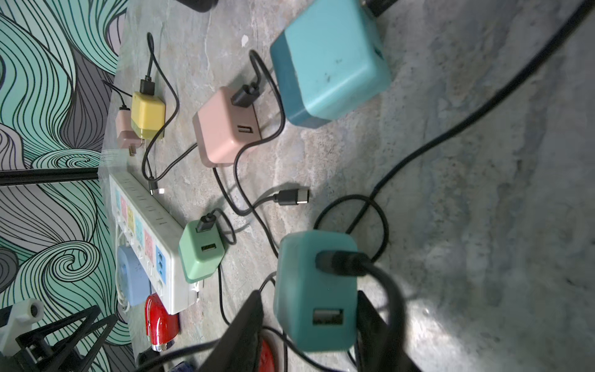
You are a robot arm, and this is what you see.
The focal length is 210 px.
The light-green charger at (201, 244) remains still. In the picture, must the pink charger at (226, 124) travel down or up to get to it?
down
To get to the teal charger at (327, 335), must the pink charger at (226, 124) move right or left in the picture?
right
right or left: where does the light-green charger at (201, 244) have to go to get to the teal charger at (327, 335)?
right
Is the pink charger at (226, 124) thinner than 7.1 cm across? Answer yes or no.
yes
